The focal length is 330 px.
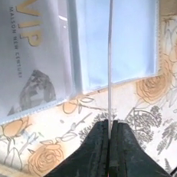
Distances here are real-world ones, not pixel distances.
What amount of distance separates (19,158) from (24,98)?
1.62 inches

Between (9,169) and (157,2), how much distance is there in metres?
0.148

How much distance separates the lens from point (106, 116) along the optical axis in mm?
248

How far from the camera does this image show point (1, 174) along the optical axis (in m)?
0.209

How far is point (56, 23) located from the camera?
20.1cm

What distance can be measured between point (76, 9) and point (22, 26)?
3.6cm

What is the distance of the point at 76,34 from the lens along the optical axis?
0.690 ft

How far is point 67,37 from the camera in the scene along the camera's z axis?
0.208 meters

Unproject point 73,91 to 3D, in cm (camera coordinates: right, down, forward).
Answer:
(-0.9, 0.2, 22.4)

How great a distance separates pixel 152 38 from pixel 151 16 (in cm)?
1.7

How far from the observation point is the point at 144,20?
0.226m

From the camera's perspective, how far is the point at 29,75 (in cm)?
20.2

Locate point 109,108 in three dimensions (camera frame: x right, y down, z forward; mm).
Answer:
(16, 14, 237)

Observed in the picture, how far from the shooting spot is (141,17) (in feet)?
0.736

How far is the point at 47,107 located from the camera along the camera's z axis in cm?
21.7

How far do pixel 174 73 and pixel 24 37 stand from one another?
0.136 m

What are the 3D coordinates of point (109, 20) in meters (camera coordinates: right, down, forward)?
(0.015, -0.045, 0.217)
